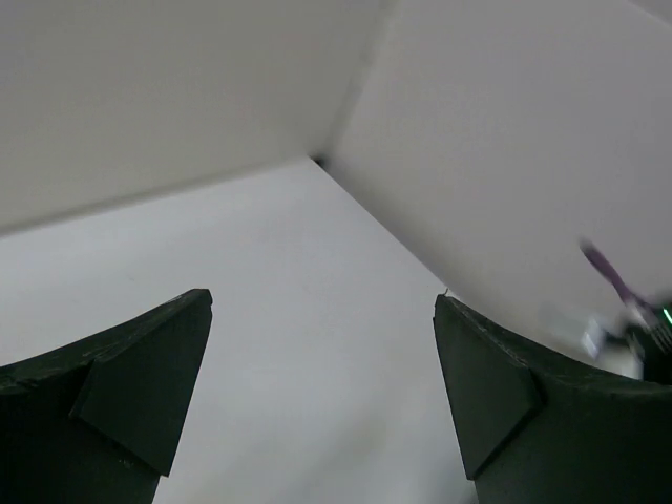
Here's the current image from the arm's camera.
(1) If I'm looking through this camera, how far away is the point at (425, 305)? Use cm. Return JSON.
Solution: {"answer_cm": 82.2}
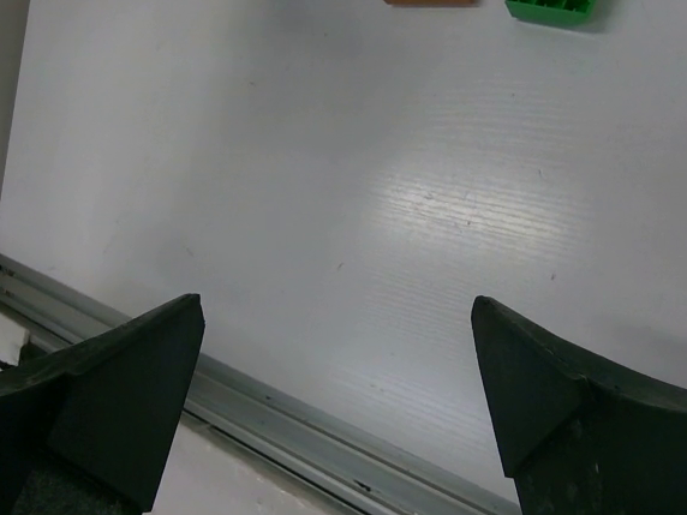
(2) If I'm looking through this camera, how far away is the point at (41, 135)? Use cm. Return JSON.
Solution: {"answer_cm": 58.7}
